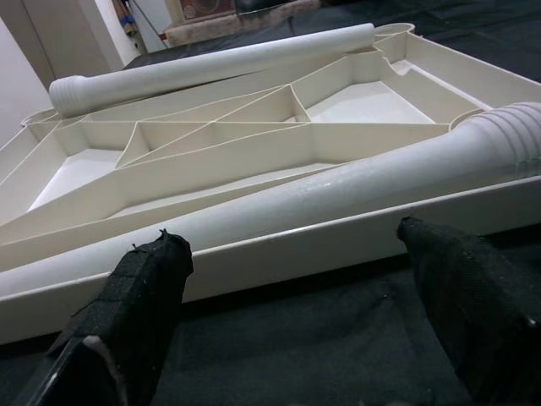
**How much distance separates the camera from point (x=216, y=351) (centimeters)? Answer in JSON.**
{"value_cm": 16.3}

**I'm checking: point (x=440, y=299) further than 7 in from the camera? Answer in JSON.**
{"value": false}

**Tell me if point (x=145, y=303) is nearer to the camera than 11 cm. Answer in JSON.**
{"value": true}

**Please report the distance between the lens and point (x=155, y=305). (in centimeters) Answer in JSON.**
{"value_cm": 7.6}

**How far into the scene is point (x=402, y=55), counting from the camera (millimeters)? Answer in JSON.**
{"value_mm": 402}

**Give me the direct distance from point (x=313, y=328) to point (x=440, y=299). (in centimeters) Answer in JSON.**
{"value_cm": 9.2}

